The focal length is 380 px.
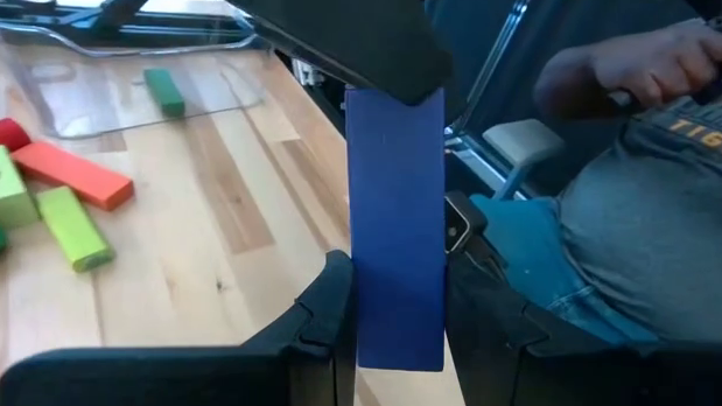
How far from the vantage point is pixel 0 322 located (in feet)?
0.751

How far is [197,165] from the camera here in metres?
0.371

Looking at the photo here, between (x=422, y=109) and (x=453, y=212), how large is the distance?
0.871 ft

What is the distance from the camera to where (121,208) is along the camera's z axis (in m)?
0.311

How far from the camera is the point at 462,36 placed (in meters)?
2.095

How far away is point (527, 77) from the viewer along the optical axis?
1.889 metres

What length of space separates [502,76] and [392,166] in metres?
2.138

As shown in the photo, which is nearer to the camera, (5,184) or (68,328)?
(68,328)

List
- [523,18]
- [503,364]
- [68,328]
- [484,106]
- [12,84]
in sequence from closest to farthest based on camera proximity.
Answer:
[503,364]
[68,328]
[12,84]
[523,18]
[484,106]

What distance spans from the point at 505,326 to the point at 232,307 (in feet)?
0.816

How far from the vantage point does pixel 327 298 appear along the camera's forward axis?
0.249ft

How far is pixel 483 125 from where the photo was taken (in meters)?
2.155

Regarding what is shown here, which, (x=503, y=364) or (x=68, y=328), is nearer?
(x=503, y=364)

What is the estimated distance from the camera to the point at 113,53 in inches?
18.40

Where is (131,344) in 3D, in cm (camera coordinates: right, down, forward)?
(-14.7, 9.1, 23.9)

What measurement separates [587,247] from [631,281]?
0.075 meters

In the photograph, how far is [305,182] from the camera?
0.394 metres

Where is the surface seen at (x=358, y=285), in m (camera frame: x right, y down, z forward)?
(-0.001, 0.021, 0.097)

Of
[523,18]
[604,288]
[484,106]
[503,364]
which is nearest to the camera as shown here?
[503,364]

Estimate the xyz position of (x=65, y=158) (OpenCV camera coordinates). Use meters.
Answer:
(-0.246, -0.037, 0.313)

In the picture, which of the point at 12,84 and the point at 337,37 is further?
the point at 12,84

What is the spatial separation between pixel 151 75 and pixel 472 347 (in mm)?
475

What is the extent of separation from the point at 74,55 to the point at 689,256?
0.787 metres
